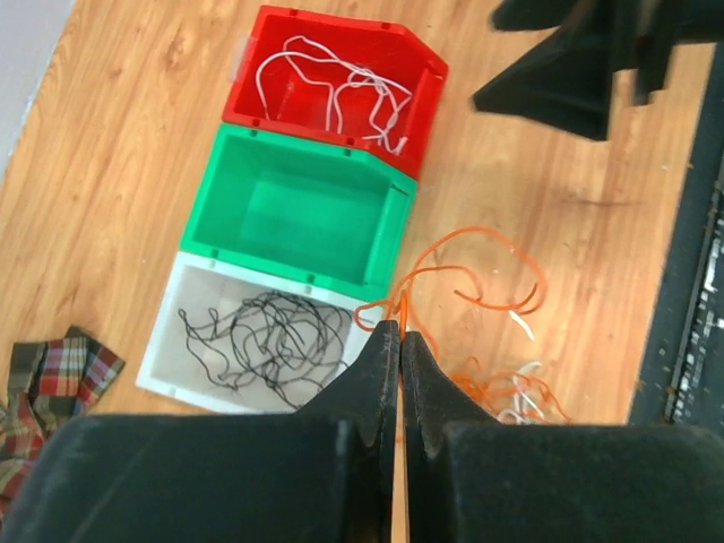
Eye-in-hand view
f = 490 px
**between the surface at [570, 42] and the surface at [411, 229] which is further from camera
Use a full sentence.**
Ranking the surface at [570, 42] and the surface at [411, 229] by depth, the farther comes out as the surface at [411, 229].

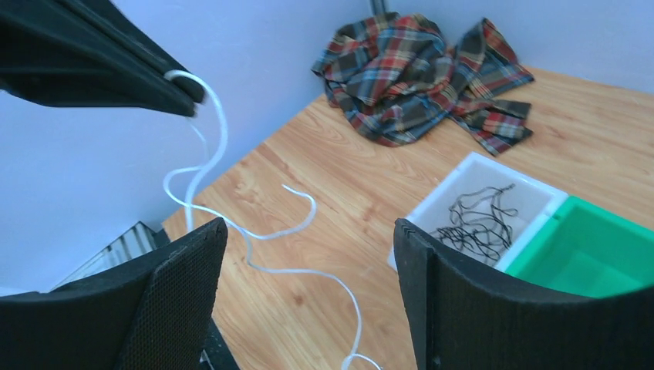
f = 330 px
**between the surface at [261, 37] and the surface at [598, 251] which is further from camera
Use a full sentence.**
Ranking the surface at [261, 37] and the surface at [598, 251] by depth, the farther comes out as the surface at [261, 37].

